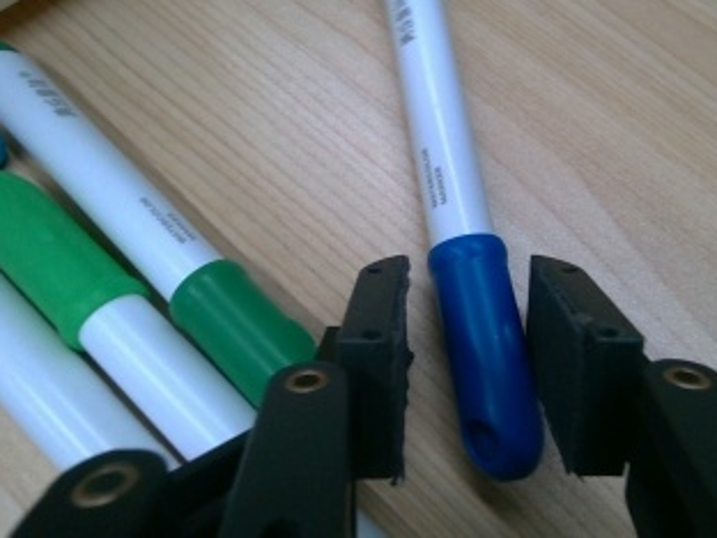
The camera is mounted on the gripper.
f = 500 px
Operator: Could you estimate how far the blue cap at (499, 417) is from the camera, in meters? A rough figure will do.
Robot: Depth: 0.08 m.
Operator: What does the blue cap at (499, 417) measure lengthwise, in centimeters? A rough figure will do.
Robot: That's around 4 cm.
